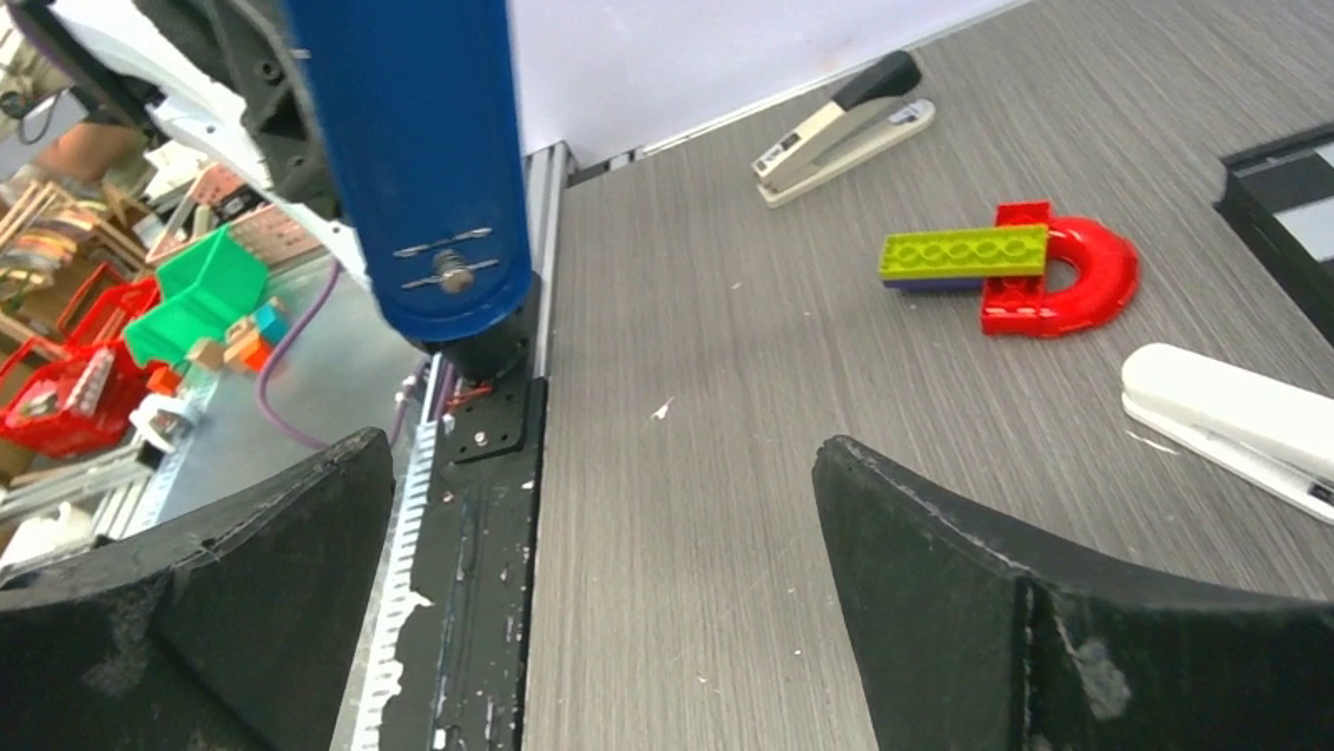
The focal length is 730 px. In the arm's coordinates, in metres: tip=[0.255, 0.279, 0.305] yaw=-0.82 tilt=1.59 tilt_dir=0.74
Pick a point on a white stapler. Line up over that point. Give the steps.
White stapler: at (1229, 425)
Going straight down, the gripper lands: below the image
Gap right in the image ~ 0.205 m
Gap up in the image ~ 0.107 m
Image right, in the arm's axes = (cos(yaw), sin(yaw)) = (cos(-0.82), sin(-0.82)) = (0.682, -0.731)
Image up, in the arm's axes = (-sin(yaw), cos(yaw)) = (0.731, 0.682)
Move = gap right * image right + gap up * image up = 0.205 * (0.682, -0.731) + 0.107 * (0.731, 0.682) = (0.218, -0.077) m
Target = tip + move = (0.255, 0.279) + (0.218, -0.077) = (0.473, 0.202) m
Distance to move = sqrt(0.218**2 + (-0.077)**2) = 0.231 m
Lined up already (within 0.02 m)? 0.231 >= 0.02, so no
